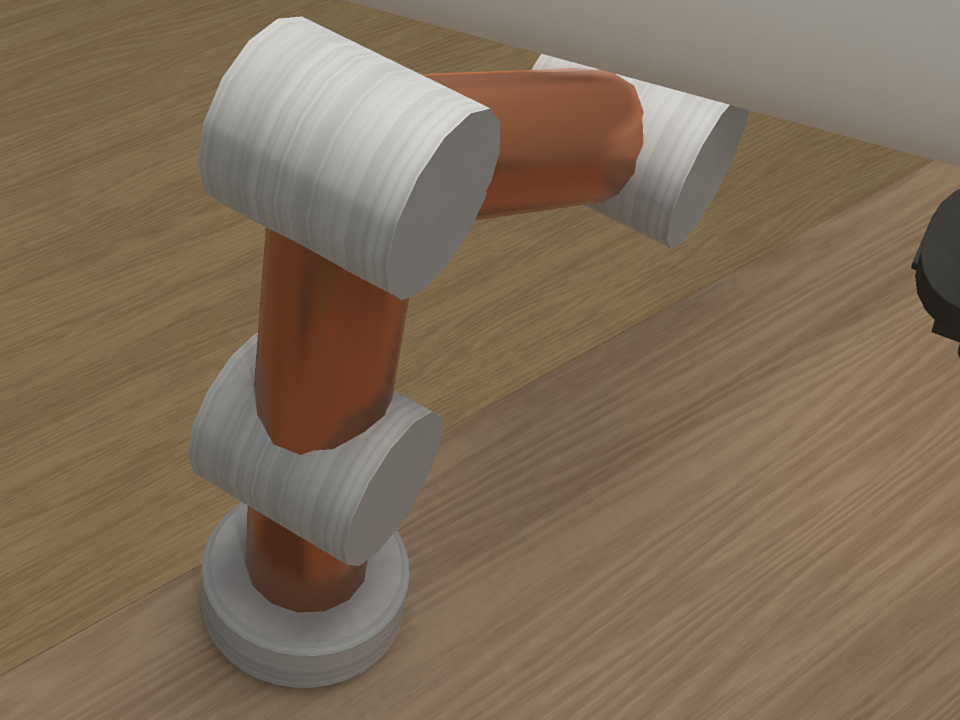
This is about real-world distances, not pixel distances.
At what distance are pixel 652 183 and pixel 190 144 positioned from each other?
1.43 meters

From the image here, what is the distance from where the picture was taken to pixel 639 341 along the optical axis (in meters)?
0.90

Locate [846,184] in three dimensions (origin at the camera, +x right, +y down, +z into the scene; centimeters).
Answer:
(49.1, -23.5, 210.5)

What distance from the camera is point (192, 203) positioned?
6.278ft

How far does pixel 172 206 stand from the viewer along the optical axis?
1.91m

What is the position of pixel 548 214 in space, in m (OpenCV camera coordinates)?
(0.087, -0.184, 1.985)

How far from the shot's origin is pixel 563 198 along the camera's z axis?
621 mm

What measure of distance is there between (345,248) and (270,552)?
0.653 feet

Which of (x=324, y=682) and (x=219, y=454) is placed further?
(x=324, y=682)

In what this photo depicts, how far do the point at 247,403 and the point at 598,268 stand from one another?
1324 millimetres

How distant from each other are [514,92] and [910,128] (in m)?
0.26

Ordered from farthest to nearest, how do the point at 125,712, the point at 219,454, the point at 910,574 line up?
the point at 910,574
the point at 125,712
the point at 219,454

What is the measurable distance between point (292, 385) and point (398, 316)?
50 millimetres

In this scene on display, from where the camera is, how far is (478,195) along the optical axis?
56.9 cm

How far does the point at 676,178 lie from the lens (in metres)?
0.63

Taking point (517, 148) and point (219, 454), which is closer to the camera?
point (517, 148)

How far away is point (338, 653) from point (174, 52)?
1549 millimetres

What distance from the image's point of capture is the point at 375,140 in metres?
0.52

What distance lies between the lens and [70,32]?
2.11 m

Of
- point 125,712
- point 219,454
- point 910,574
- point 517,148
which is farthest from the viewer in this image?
point 910,574

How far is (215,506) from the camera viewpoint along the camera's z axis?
5.291 ft

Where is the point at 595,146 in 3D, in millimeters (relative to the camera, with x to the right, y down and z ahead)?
(45, -83, 614)
